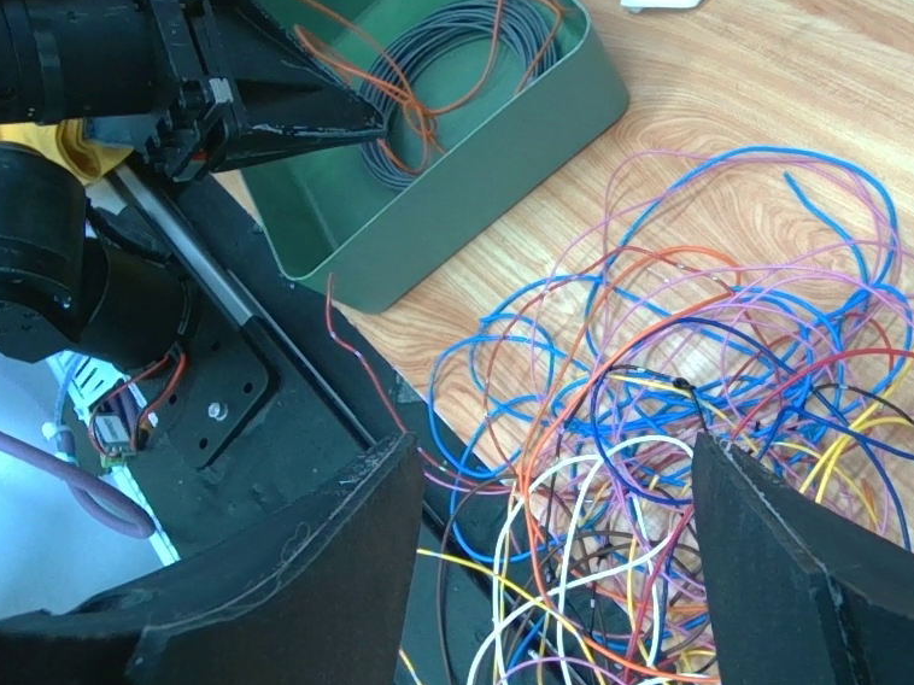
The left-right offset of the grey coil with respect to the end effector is 5.4cm to the left.
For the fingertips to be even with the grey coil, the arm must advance 35.0cm.
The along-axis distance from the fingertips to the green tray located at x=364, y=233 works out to 19.4cm.
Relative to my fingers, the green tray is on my left.
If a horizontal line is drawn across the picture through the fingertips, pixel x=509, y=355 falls above it.
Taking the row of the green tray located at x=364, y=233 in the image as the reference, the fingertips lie below it.
